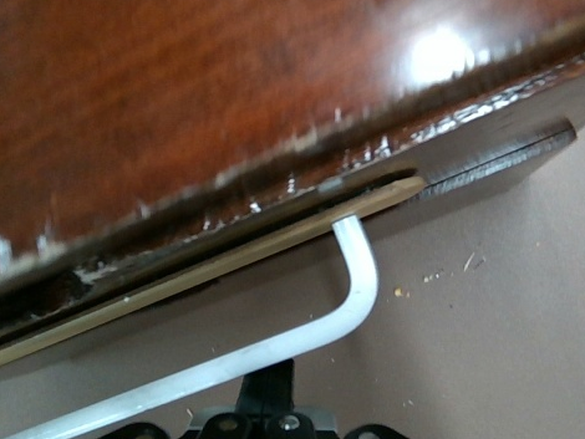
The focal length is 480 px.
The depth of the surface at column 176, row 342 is 314 mm.
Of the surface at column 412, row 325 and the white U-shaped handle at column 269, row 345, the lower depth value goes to the white U-shaped handle at column 269, row 345.
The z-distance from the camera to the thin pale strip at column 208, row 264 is 133 mm.
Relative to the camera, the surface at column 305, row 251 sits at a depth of 297 mm.
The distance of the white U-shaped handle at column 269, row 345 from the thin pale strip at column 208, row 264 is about 30 mm.
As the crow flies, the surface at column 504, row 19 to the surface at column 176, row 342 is 283 mm.
